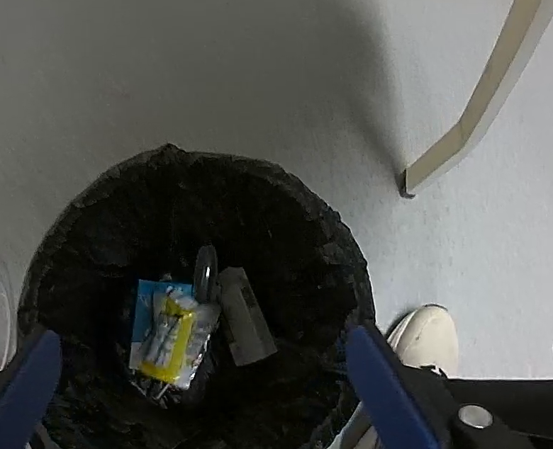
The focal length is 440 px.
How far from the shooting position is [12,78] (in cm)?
57.9

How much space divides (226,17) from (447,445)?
0.745 metres

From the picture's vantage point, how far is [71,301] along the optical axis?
0.330 meters

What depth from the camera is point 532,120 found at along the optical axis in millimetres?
788

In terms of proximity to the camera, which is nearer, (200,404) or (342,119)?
(200,404)

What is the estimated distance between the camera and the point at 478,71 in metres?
0.787

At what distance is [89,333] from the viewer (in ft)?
1.262

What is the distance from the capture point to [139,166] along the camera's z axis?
313 millimetres

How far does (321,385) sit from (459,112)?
2.002 ft

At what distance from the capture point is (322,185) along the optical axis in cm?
63.0

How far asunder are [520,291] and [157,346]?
58.8 cm

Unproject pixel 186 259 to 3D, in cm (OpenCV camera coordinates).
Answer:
(-10.5, 4.1, 50.1)

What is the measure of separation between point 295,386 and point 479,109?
0.339 m

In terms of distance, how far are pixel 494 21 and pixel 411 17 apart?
26.6cm

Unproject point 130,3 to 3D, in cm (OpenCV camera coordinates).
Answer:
(-24.3, -39.2, 66.4)

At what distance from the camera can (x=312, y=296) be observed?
0.372m

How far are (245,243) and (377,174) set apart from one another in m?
0.300

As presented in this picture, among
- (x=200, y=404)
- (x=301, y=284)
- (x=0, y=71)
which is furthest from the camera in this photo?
(x=0, y=71)

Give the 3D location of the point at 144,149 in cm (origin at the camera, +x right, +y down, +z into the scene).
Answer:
(-18.4, -10.6, 58.9)

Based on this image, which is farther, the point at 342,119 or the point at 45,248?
the point at 342,119

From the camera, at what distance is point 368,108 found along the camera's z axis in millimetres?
690

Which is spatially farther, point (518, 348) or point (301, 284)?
point (518, 348)

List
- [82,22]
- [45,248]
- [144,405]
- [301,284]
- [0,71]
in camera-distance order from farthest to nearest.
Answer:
1. [82,22]
2. [0,71]
3. [144,405]
4. [301,284]
5. [45,248]
